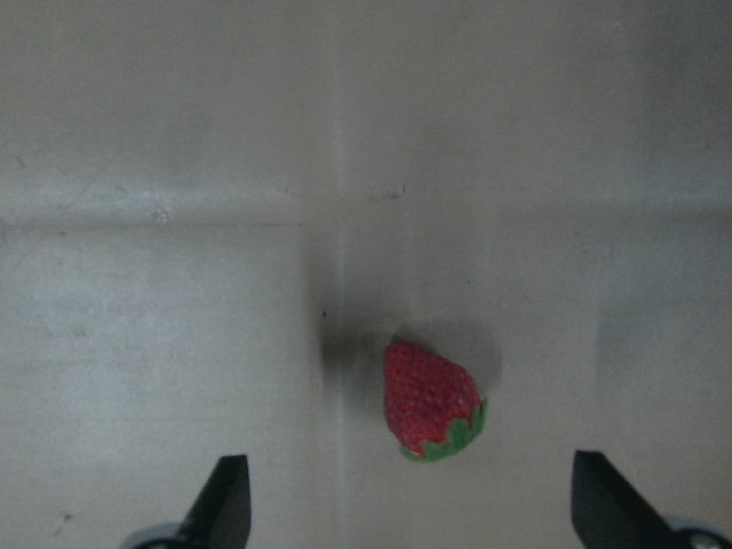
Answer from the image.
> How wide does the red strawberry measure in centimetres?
3.0
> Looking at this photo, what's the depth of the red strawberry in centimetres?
15.6
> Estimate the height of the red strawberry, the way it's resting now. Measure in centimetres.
3.0
